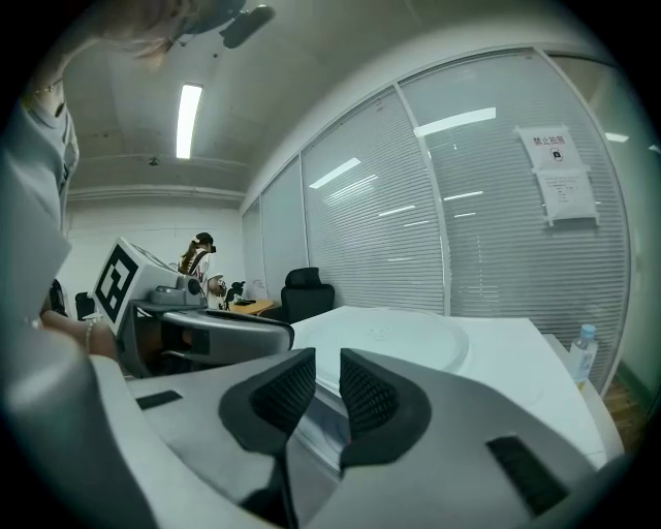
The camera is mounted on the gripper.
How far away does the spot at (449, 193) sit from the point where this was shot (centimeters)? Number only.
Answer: 60.3
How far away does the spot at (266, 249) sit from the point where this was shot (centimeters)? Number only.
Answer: 203.2
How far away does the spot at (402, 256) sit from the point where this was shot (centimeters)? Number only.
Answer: 81.7
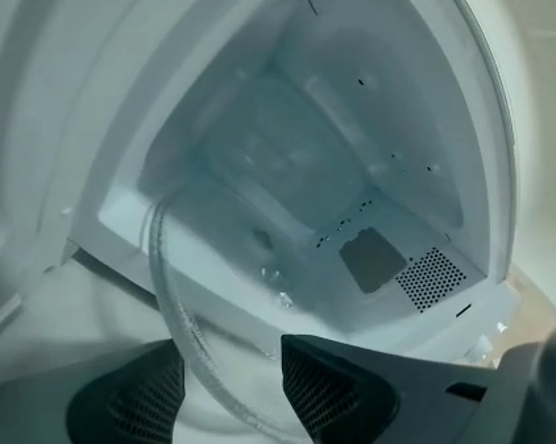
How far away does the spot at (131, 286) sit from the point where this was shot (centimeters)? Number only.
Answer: 11.1
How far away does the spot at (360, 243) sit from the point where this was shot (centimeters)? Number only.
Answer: 32.4
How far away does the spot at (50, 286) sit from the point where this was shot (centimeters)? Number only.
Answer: 6.3
